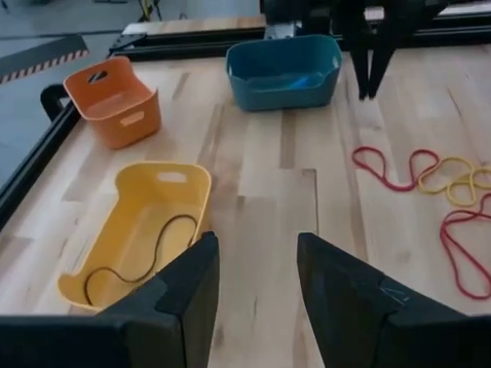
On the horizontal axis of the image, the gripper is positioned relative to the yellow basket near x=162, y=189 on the right.
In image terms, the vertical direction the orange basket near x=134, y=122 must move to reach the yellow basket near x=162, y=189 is down.
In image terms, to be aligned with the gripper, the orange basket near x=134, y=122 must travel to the right.
